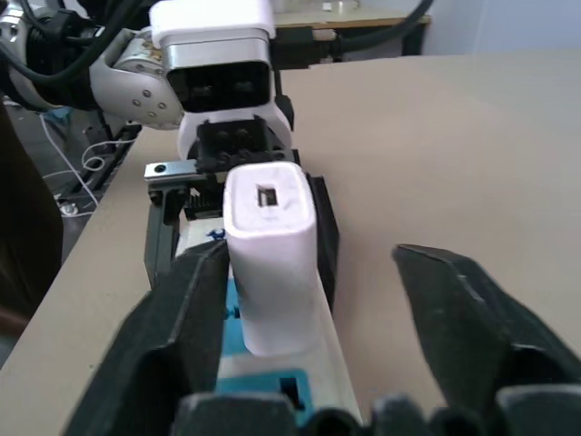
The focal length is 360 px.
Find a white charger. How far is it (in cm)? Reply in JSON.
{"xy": [269, 206], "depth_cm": 9.7}
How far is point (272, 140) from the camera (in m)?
0.19
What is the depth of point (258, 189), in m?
0.10
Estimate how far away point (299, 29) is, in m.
0.16
